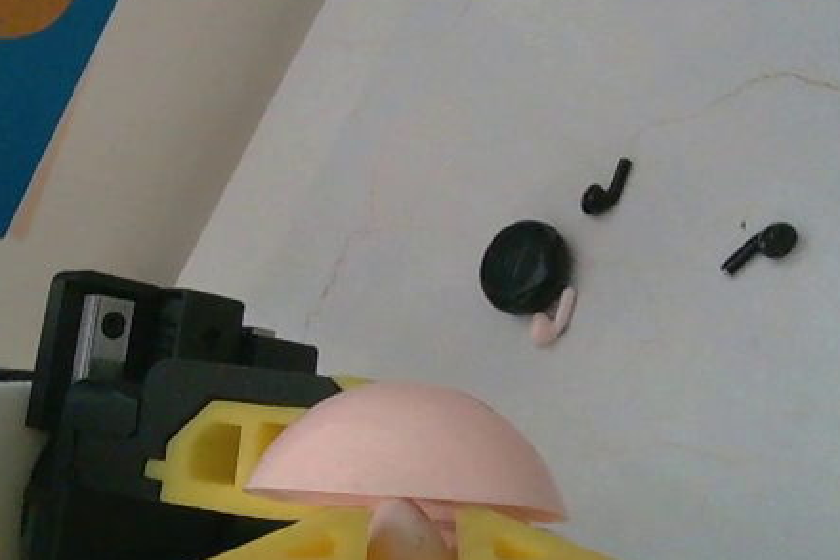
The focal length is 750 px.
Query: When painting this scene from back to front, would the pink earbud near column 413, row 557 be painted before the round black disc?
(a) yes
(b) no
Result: (b) no
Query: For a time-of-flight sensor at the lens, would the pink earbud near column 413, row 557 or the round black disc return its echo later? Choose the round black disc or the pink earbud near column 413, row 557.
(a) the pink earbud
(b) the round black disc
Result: (b) the round black disc
